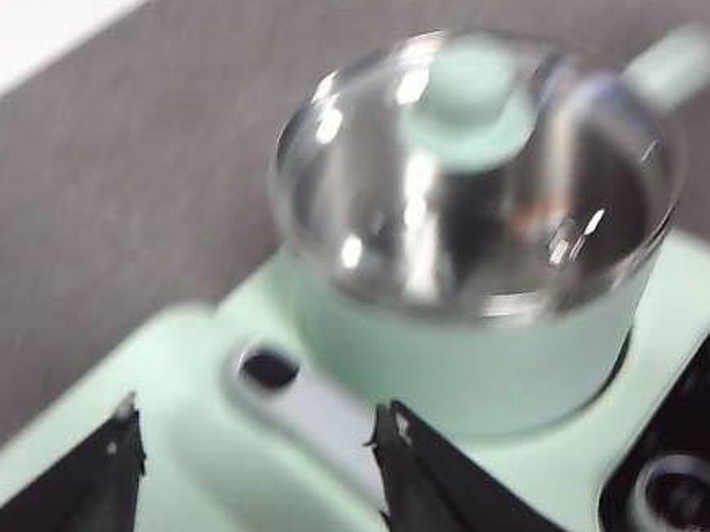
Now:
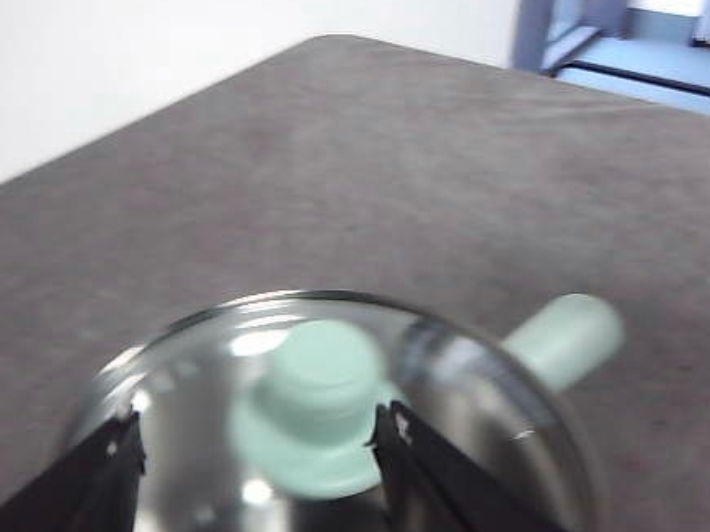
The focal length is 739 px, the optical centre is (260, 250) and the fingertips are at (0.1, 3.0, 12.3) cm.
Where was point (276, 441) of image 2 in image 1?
[440, 130]
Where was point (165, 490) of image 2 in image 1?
[349, 208]
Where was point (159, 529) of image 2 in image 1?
[348, 234]
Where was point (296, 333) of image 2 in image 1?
[447, 54]
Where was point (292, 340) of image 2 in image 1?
[446, 57]
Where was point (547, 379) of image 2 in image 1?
[655, 101]
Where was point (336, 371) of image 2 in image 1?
[482, 75]
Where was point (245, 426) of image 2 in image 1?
[415, 125]
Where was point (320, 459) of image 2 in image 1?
[474, 138]
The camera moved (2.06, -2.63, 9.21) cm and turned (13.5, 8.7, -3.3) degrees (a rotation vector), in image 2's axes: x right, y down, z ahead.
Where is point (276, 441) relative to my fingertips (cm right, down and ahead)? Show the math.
Same point in image 1: (440, 130)
Lens distortion: small
Without the rotation = (440, 130) rotated by (-13.5, -8.7, 3.3) degrees = (324, 313)
Parallax in y = 313 − 441 = -128 px
Pixels from centre = 313 − 250 = 63 px
Depth = (focal length × move down − pixels from centre × move ahead) / parallax = (739 × (-2.63) − 63 × 9.21) / (-128) = (-1943.57 − 580.23) / (-128) = -2523.8 / (-128) = 19.7 cm
Right of the camera = (x − centre x) × depth / focal length = (276 − 260) × 19.7 / 739 = 0.4 cm
Down from the camera = (y − centre y) × depth / focal length = (441 − 250) × 19.7 / 739 = 5.1 cm
Offset = (right, down, depth) − fingertips = (0.4, 5.1, 19.7) − (0.1, 3.0, 12.3) = (0.3, 2.1, 7.4) cm
Between the fingers? no
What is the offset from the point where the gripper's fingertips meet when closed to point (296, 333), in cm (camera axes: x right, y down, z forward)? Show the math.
Same point in image 1: (447, 54)
Lens distortion: small
Without the rotation = (447, 54) rotated by (-13.5, -8.7, 3.3) degrees = (332, 243)
Parallax in y = 243 − 333 = -90 px
Pixels from centre = 243 − 250 = -7 px
Depth = (focal length × move down − pixels from centre × move ahead) / parallax = (739 × (-2.63) − (-7) × 9.21) / (-90) = (-1943.57 − (-64.47)) / (-90) = -1879.1 / (-90) = 20.9 cm
Right of the camera = (x − centre x) × depth / focal length = (296 − 260) × 20.9 / 739 = 1.0 cm
Down from the camera = (y − centre y) × depth / focal length = (333 − 250) × 20.9 / 739 = 2.3 cm
Offset = (right, down, depth) − fingertips = (1.0, 2.3, 20.9) − (0.1, 3.0, 12.3) = (0.9, -0.7, 8.6) cm
Between the fingers? no
